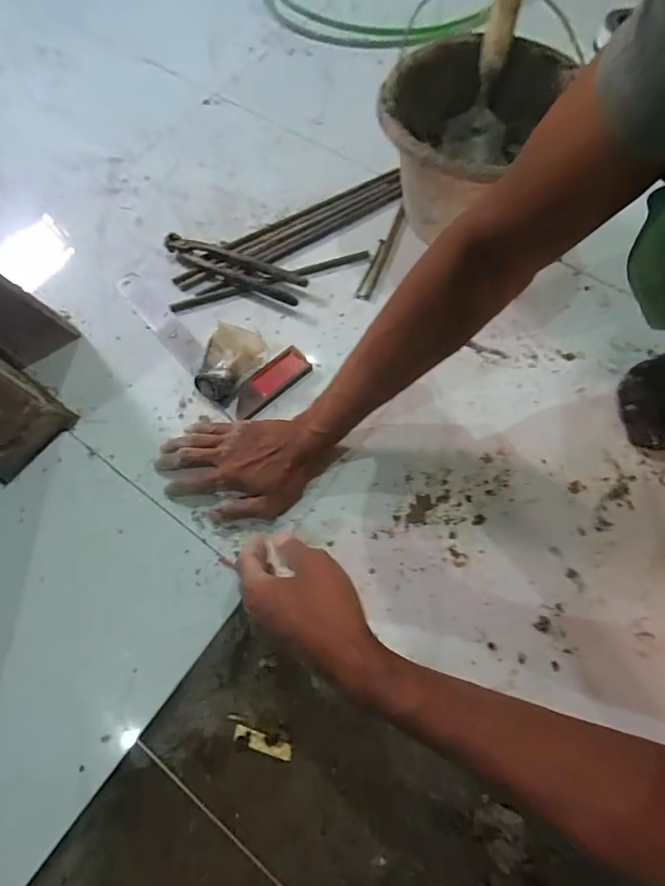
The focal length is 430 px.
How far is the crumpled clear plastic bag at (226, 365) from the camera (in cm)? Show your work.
Edges: (251, 331), (204, 397)
Real span ≈ 10.5 cm
Span in pixels = √((251 − 204)² + (397 − 331)²) = 81 px
Distance from the camera = focal length × real span ÷ span in pixels = 430 × 10.5 ÷ 81 = 55.7 cm
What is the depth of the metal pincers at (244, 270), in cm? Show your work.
Edges: (166, 236), (305, 286)
Real span ≈ 21.6 cm
Span in pixels = √((305 − 166)² + (286 − 236)²) = 148 px
Distance from the camera = focal length × real span ÷ span in pixels = 430 × 21.6 ÷ 148 = 62.8 cm
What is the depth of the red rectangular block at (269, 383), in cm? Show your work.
Edges: (235, 413), (306, 357)
Real span ≈ 11.9 cm
Span in pixels = √((306 − 235)² + (413 − 357)²) = 90 px
Distance from the camera = focal length × real span ÷ span in pixels = 430 × 11.9 ÷ 90 = 56.9 cm
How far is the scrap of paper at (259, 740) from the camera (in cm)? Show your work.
Edges: (233, 731), (291, 755)
Real span ≈ 6.6 cm
Span in pixels = √((291 − 233)² + (755 − 731)²) = 63 px
Distance from the camera = focal length × real span ÷ span in pixels = 430 × 6.6 ÷ 63 = 45.0 cm
